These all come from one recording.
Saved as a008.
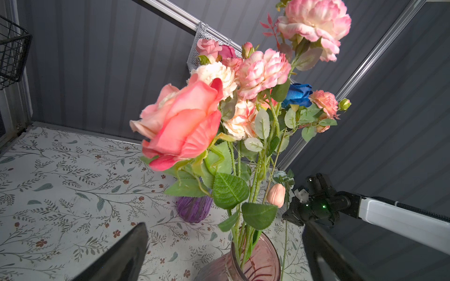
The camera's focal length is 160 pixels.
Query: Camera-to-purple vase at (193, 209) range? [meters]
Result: 0.46 m
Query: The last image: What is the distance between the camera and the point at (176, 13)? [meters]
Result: 0.46 m
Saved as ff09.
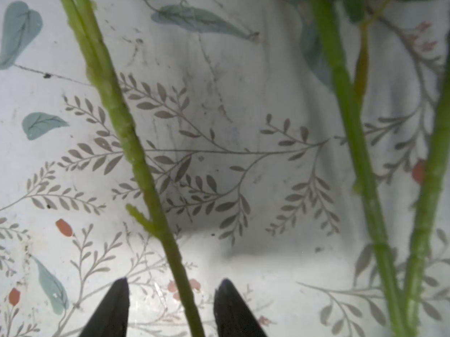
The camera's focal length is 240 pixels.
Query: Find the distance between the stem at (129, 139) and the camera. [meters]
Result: 0.10 m
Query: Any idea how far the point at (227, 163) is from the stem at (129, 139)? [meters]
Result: 0.04 m
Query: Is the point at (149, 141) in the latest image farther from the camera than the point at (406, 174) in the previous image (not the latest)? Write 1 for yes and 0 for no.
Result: 0
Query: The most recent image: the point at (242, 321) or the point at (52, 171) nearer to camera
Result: the point at (242, 321)
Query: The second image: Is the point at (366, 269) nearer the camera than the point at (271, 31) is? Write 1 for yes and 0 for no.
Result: 0
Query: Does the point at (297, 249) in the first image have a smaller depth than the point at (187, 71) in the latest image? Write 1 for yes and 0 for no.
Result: 0
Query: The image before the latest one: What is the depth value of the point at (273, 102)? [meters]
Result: 0.21 m
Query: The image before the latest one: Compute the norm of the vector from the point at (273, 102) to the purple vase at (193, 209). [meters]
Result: 0.38 m
